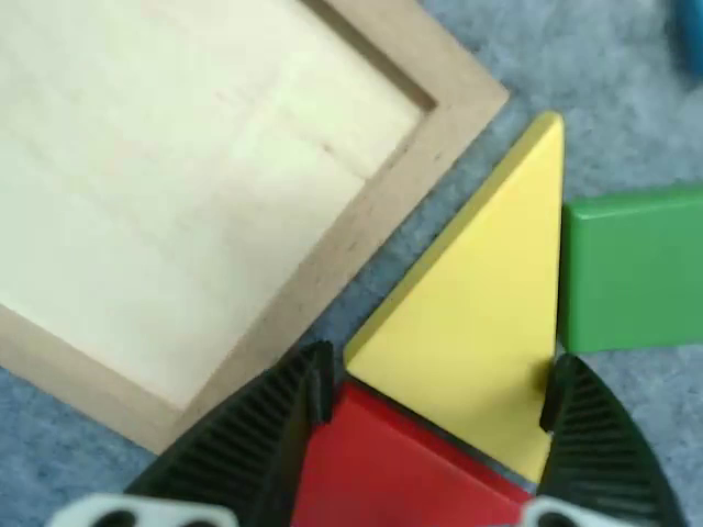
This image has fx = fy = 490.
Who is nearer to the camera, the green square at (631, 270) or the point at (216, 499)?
The point at (216, 499).
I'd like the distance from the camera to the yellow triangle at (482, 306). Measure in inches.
Approx. 4.4in.
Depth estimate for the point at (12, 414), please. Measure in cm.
Approx. 14.0cm.
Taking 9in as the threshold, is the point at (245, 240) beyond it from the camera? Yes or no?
No.
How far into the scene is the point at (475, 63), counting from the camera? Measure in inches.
Approx. 3.6in.
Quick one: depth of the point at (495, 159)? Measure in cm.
Approx. 10.7cm.
